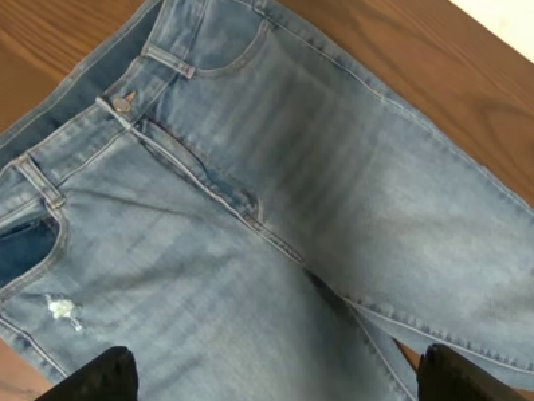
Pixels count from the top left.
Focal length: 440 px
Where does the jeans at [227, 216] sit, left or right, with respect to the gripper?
left

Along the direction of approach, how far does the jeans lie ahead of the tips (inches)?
12.0 in

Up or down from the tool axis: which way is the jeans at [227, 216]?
down

